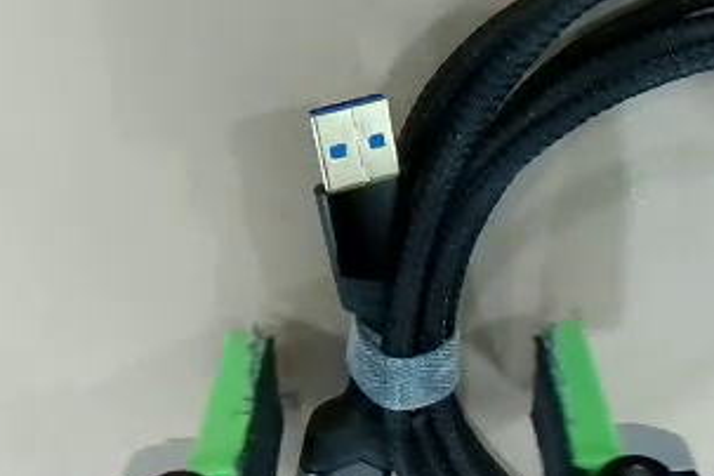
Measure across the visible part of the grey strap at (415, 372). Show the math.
True span ≈ 1.9 cm
Edges: (347, 363), (459, 379)
Span in the image = √((459 − 347)² + (379 − 363)²) = 113 px
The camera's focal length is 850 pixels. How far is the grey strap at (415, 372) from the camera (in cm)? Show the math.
Depth = focal length × true span / span in the image = 850 × 1.9 / 113 = 14.3 cm
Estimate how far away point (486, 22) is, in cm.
12.5
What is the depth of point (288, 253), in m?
0.148
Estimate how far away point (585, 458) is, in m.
0.112
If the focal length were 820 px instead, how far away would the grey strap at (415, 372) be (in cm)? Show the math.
Depth = focal length × true span / span in the image = 820 × 1.9 / 113 = 13.8 cm
